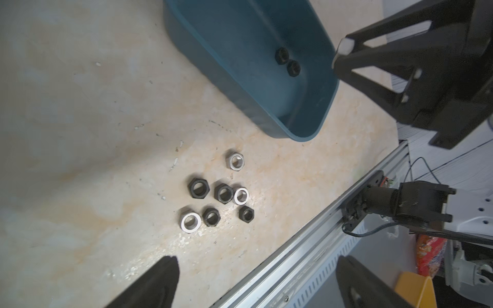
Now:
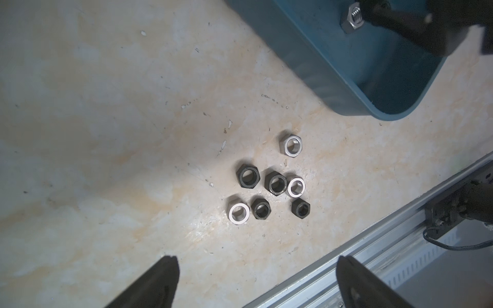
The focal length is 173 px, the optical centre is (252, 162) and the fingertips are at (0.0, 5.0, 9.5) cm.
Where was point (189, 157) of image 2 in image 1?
[141, 173]
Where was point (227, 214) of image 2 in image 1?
[179, 224]
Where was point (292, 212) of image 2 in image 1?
[240, 218]
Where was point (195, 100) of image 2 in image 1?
[148, 123]
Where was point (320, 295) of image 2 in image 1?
[269, 292]
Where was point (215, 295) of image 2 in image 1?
out of view
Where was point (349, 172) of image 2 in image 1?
[283, 182]
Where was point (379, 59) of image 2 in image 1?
[296, 99]
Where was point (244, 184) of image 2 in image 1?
[195, 195]
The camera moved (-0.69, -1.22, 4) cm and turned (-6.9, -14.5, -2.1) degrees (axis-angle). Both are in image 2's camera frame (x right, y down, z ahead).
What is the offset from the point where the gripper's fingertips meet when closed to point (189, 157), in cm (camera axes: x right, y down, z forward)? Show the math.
Match in image 1: (141, 173)
Lens distortion: small
Corrected for the turn = (141, 173) rotated by (6.9, 14.5, 2.1) degrees = (195, 149)
Disparity in y = 149 − 157 = -8 px, too small to triangulate
Depth by eye ≈ 17.7 cm
Right of the camera = (x − centre x) × depth ÷ focal length = (189 − 252) × 17.7 ÷ 173 = -6.4 cm
Down from the camera = (y − centre y) × depth ÷ focal length = (157 − 162) × 17.7 ÷ 173 = -0.5 cm
From the fingertips = (right, down, depth) − fingertips = (-6.4, -0.5, 17.7) − (0.0, 5.0, 9.5) = (-6.4, -5.5, 8.2) cm
If I closed now, would that point be between the fingertips? no
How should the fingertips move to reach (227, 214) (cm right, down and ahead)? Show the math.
Match in image 1: (179, 224)
Lens distortion: small
Corrected for the turn = (179, 224) rotated by (6.9, 14.5, 2.1) degrees = (226, 196)
Disparity in y = 196 − 214 = -18 px
Pixels from centre = 196 − 162 = 34 px
Depth = (focal length × move down − pixels from centre × move ahead) ÷ disparity = (173 × (-1.22) − 34 × 4) ÷ (-18) = (-211.06 − 136) ÷ (-18) = -347.06 ÷ (-18) = 19.3 cm
Right of the camera ≈ -2.8 cm
Down from the camera ≈ 5.4 cm
From the fingertips = (right, down, depth) − fingertips = (-2.8, 5.4, 19.3) − (0.0, 5.0, 9.5) = (-2.8, 0.4, 9.8) cm
If I closed now, would that point be between the fingertips? no
